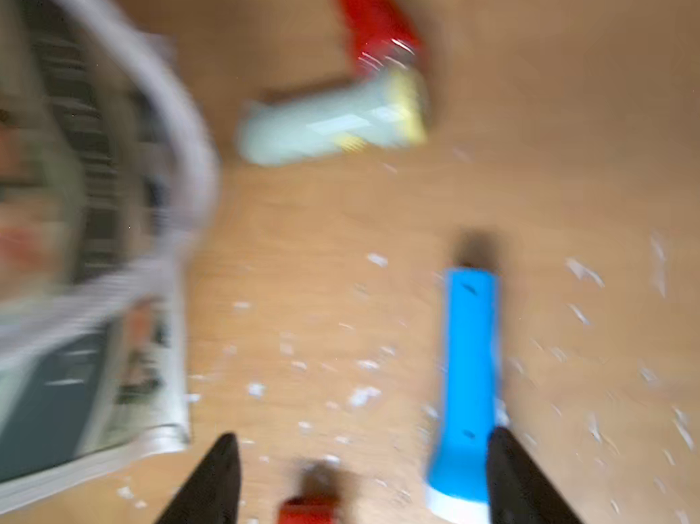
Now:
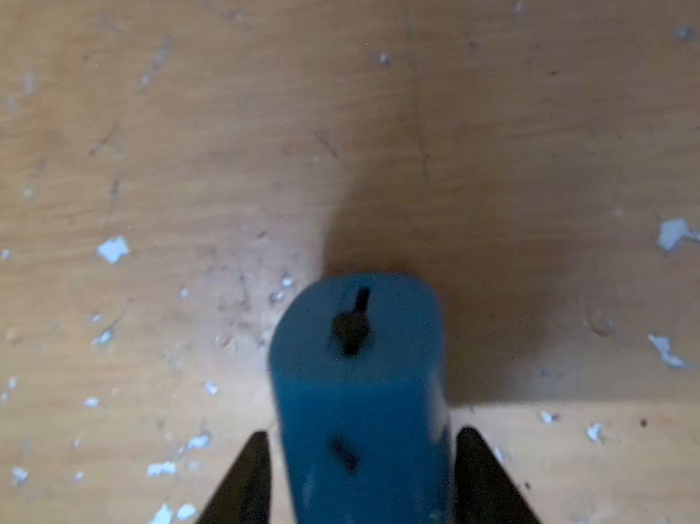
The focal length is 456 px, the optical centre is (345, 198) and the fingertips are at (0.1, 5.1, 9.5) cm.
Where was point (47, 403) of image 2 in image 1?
[325, 325]
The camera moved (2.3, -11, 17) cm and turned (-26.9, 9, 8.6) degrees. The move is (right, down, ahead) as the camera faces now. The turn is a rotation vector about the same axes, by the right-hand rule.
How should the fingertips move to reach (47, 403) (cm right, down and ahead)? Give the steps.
In image 1: (325, 325)
Lens distortion: small
Corrected for the turn = (325, 325) rotated by (26.9, -9, -8.6) degrees = (255, 114)
Parallax in y = 114 - 403 = -289 px
Pixels from centre = 114 - 198 = -84 px
Depth = (focal length · move down - pixels from centre · move ahead) / parallax = (456 · (-11) - (-84) · 17) / (-289) = (-5016 - (-1428)) / (-289) = -3588 / (-289) = 12.4 cm
Right of the camera ≈ -8.1 cm
Down from the camera ≈ 5.2 cm
From the fingertips = (right, down, depth) - fingertips = (-8.1, 5.2, 12.4) - (0.1, 5.1, 9.5) = (-8.2, 0.1, 2.9) cm
Between the fingers? no
